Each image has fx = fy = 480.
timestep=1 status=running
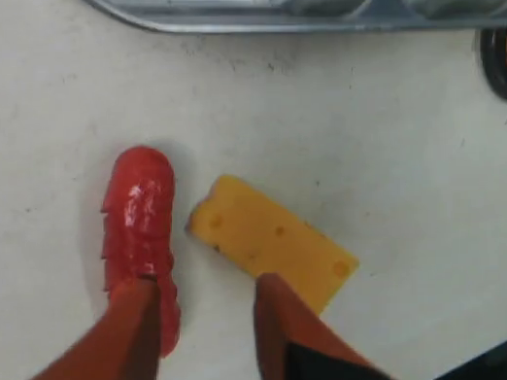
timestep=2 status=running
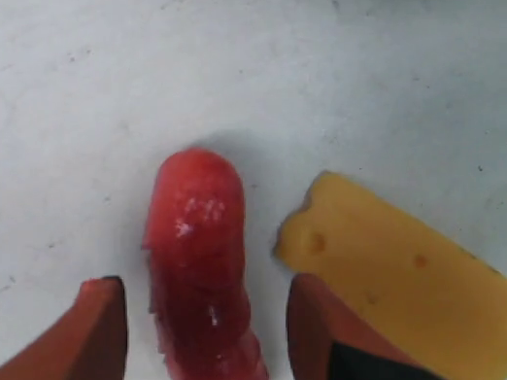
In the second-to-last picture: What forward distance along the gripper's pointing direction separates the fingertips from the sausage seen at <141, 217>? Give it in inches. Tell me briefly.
2.7in forward.
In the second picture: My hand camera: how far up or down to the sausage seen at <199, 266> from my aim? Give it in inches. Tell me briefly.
0.3in up.
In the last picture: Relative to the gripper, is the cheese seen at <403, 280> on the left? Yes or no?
no
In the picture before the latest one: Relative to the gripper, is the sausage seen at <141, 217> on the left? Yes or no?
yes
